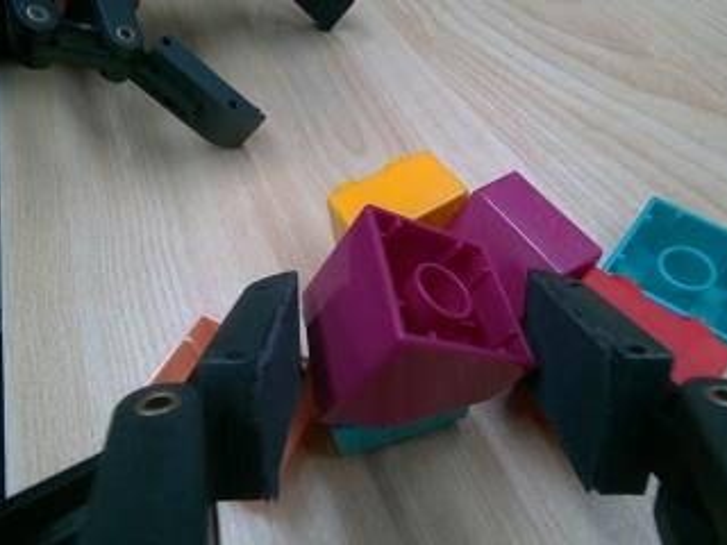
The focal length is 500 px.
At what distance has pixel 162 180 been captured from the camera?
17.9 cm

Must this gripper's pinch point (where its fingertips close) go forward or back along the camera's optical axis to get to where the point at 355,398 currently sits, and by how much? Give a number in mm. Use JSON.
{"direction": "back", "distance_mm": 35}

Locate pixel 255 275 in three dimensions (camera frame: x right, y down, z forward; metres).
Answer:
(-0.033, 0.001, 0.152)

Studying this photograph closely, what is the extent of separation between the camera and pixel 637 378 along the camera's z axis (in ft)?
0.215

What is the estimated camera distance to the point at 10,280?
0.157m

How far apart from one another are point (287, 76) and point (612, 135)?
131 mm

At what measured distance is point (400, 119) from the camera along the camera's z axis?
0.189 metres

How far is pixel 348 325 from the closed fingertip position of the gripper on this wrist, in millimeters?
36

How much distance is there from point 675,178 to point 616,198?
23 millimetres

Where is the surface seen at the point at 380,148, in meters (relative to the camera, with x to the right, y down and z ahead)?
(0.006, -0.045, 0.181)

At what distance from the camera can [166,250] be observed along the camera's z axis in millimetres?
160

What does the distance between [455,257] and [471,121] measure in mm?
114

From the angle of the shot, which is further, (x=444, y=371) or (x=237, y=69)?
(x=237, y=69)

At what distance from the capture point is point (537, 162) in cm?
17.1

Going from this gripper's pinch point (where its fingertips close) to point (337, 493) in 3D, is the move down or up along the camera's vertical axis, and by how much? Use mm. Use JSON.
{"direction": "down", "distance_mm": 45}

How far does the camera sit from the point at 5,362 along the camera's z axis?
0.141m

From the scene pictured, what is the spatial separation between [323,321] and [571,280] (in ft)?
0.146

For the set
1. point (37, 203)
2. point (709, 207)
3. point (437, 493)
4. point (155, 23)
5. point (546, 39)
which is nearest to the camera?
point (437, 493)

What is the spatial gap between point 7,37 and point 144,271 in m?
0.158

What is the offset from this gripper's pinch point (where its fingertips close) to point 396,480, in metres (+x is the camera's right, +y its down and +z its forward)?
(-0.003, 0.042, 0.003)

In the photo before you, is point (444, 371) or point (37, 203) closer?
point (444, 371)

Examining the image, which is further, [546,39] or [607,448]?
[546,39]

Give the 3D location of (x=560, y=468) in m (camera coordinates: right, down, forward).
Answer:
(0.046, 0.046, 0.114)

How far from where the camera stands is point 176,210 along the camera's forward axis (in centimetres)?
17.0

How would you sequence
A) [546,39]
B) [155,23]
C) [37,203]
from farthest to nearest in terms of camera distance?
[155,23] → [546,39] → [37,203]

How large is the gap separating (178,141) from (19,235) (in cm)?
6.3

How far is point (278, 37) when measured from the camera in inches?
8.99
